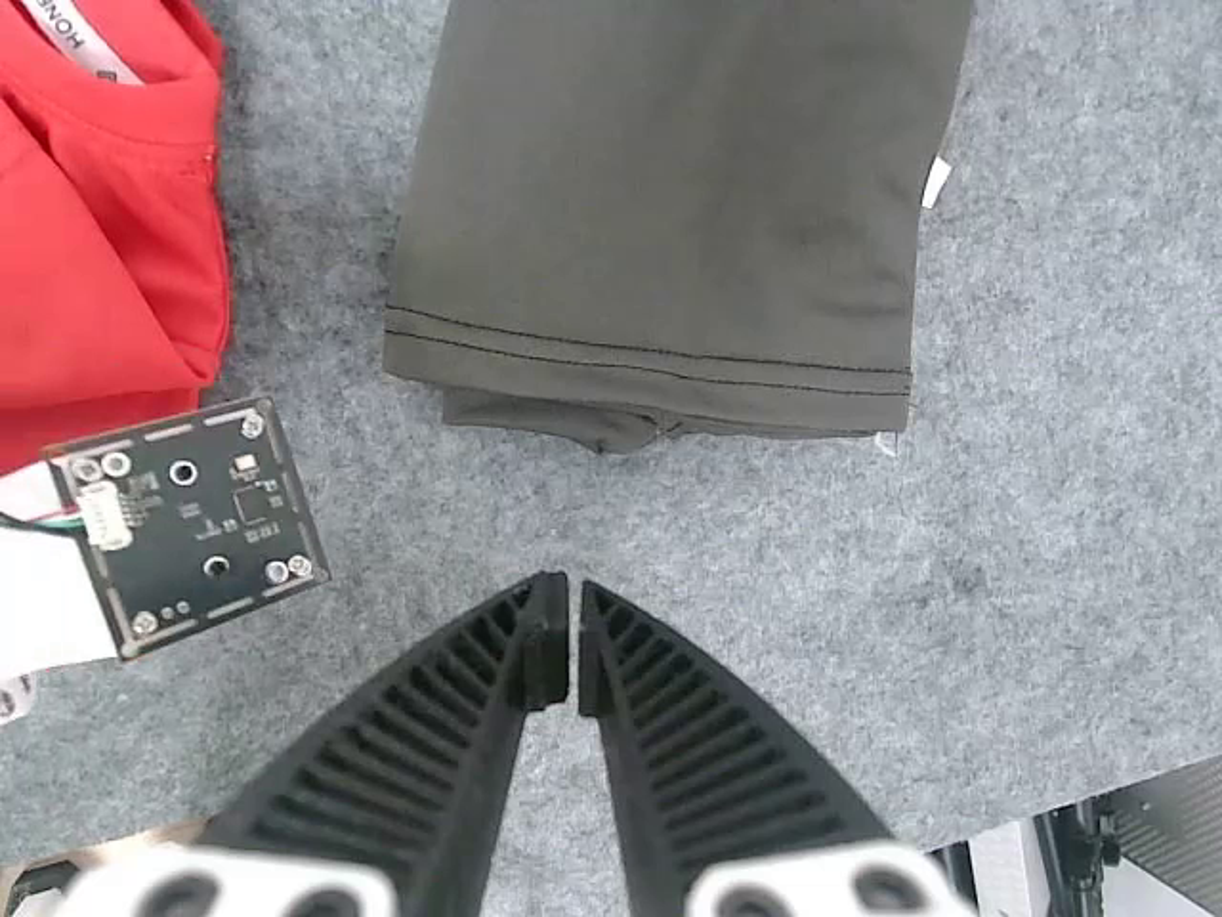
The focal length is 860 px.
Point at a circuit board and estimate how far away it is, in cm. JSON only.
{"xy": [182, 526], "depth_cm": 15.3}
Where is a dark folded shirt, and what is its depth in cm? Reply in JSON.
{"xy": [669, 191], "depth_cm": 25.3}
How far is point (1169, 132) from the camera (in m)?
0.31
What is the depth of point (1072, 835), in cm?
105.5
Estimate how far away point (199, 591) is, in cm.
15.5
